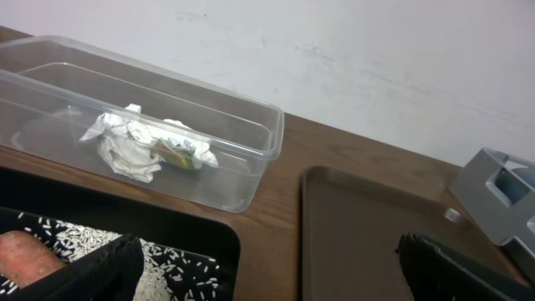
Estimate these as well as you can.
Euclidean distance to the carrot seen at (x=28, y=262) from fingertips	7.7 inches
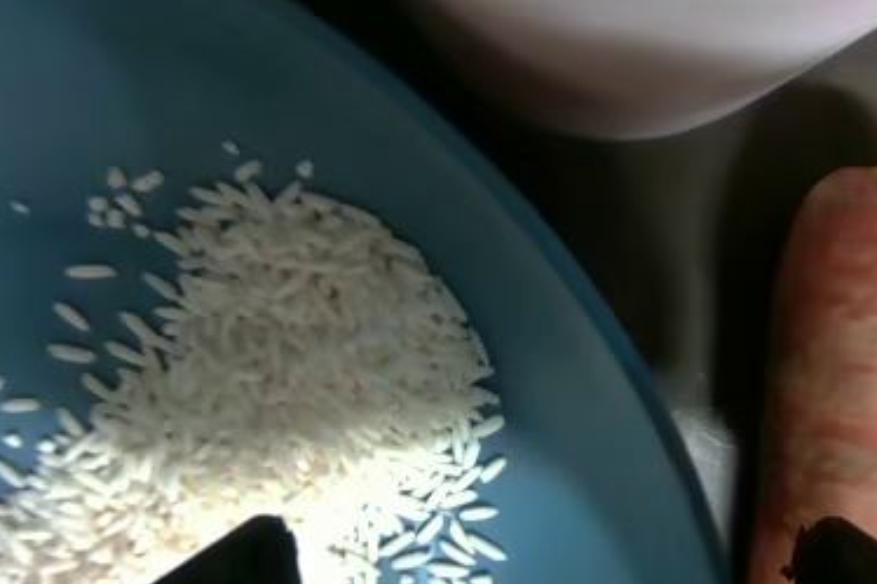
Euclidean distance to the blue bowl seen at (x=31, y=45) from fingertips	3.9 inches
